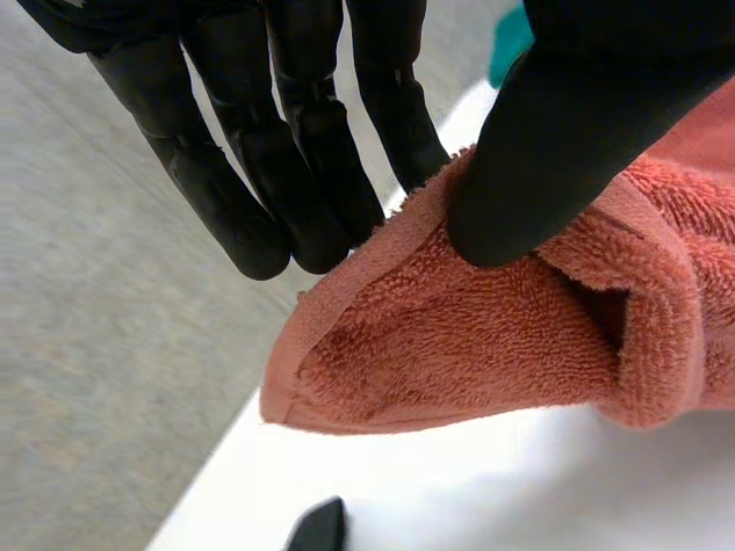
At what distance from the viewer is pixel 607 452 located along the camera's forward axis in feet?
0.781

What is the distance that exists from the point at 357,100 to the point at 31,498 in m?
0.732

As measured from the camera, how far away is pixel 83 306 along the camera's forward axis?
0.545m

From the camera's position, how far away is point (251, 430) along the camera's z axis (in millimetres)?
580

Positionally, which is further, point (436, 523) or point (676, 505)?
point (436, 523)

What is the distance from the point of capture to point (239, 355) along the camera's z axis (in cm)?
65.1

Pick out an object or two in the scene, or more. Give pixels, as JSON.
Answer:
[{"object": "towel", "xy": [462, 345]}]

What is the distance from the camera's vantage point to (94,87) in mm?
567

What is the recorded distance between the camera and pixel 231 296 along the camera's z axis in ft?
2.142

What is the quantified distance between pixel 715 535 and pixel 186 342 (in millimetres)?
576

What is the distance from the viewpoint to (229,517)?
18.65 inches

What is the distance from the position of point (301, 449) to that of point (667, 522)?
0.340 metres

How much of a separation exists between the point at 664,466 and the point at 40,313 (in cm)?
60.2

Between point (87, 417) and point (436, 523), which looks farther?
point (87, 417)

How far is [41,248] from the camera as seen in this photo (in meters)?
0.524

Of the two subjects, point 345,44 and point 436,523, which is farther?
point 345,44

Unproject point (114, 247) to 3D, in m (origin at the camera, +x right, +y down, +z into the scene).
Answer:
(-0.317, -0.035, 0.569)

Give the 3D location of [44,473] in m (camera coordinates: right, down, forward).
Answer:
(-0.364, 0.224, 0.510)
